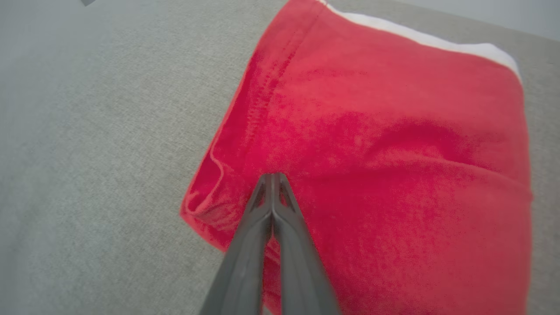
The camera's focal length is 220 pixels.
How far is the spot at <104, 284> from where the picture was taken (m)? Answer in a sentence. The camera sees the spot at <104, 284> at a depth of 0.137 metres.
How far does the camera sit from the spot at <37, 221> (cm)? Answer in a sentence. Relative to the camera, the spot at <37, 221> sits at a depth of 17.3 centimetres.
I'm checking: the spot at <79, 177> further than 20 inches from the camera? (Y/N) N
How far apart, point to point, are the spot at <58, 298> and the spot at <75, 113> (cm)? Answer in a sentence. The direct distance between the spot at <58, 298> and the spot at <75, 113> works out to 17.1 centimetres.
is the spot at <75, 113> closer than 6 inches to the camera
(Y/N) N
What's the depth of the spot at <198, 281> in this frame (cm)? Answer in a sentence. Along the camera's viewing axis, the spot at <198, 281> is 12.3 centimetres out.
